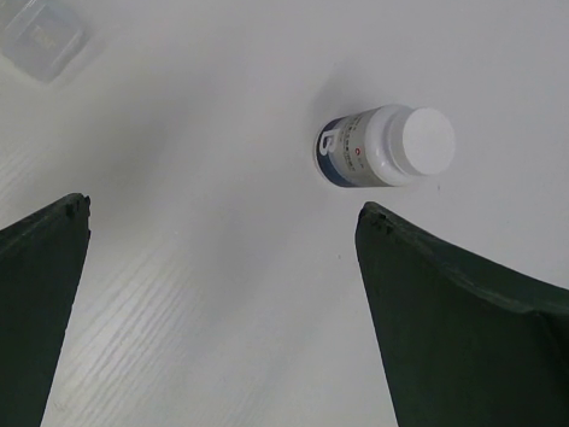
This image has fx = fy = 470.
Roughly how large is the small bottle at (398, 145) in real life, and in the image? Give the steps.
Actual span ~ 8.9 cm
Opposite edges: (316, 145), (455, 145)
Span in the image = 455 - 316 = 139 px
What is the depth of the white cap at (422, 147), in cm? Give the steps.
Actual span ~ 3.8 cm
Opposite edges: (422, 107), (422, 175)
Span in the image = 175 - 107 = 68 px
Depth = focal length * actual span / span in the image = 470 * 3.8 / 68 = 26.3 cm
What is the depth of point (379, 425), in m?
0.335
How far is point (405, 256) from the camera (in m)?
0.106
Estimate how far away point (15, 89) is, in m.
0.269
